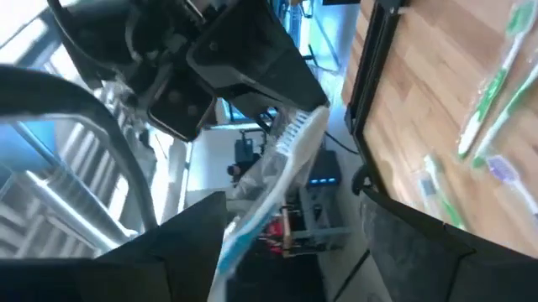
The displacement from the fingertips to the toothbrush near column 524, row 16 in the end-effector frame is 223mm to the right, 90mm up and 182mm forward.
